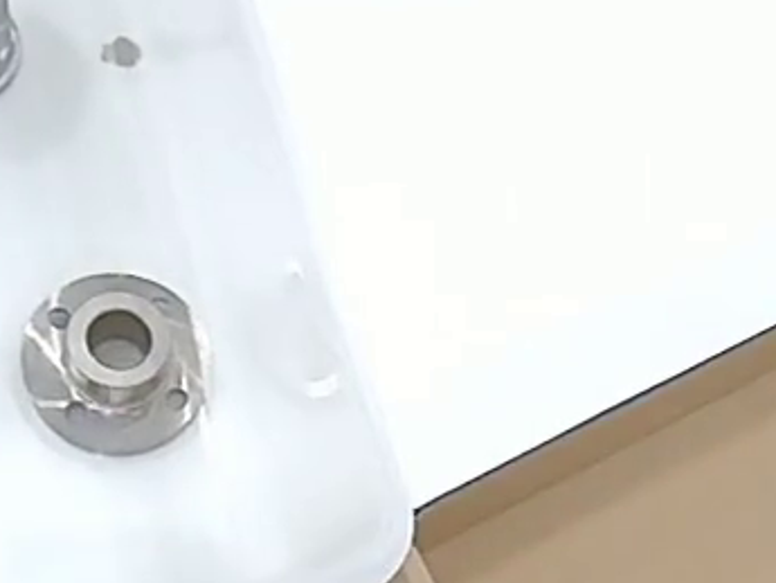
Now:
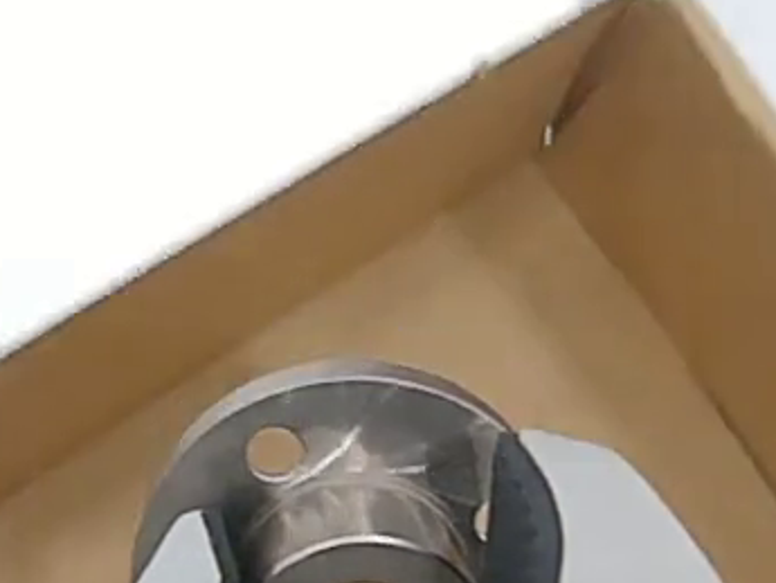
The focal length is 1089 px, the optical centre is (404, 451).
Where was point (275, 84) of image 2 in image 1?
out of view
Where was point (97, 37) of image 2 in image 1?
out of view
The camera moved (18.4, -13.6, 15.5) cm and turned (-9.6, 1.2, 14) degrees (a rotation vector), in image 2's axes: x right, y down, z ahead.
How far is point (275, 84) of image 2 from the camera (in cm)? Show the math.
Same point in image 1: out of view, so can't triangulate
Estimated depth ≈ 23.8 cm
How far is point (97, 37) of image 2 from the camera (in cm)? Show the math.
Same point in image 1: out of view, so can't triangulate
Estimated depth ≈ 23.3 cm
